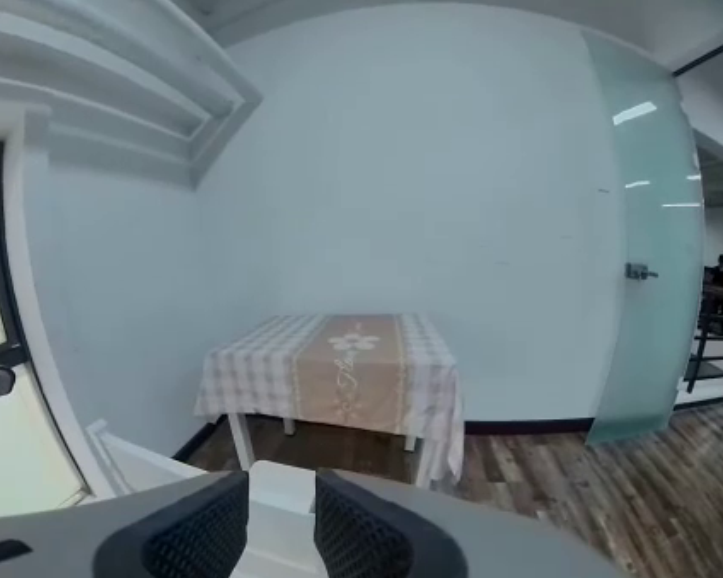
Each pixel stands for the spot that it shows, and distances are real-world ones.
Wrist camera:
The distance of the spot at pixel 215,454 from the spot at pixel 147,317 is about 875 millimeters.
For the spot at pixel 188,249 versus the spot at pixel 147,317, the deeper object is the spot at pixel 188,249.
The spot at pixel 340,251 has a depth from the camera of 1366 millimeters.
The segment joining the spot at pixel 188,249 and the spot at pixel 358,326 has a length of 1069 millimeters.
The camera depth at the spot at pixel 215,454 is 1095 millimeters.
